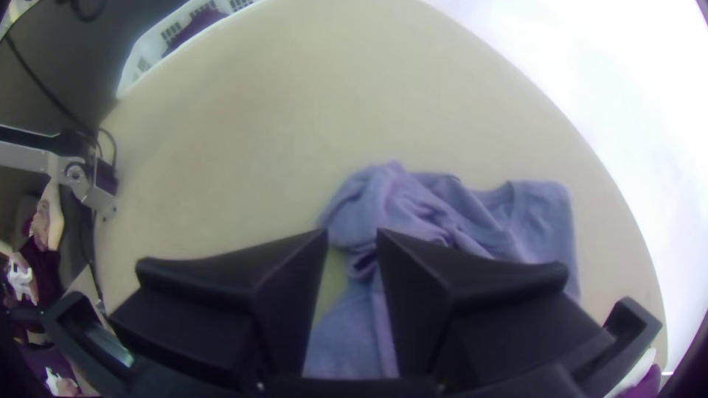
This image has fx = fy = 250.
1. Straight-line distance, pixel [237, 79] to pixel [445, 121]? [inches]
12.0 in.
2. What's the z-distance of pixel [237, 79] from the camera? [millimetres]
346 mm.
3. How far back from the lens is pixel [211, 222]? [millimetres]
252 mm.
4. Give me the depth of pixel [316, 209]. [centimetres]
24.8 cm.
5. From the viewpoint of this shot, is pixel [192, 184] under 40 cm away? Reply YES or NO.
YES.
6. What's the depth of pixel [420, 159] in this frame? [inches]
10.3 in.
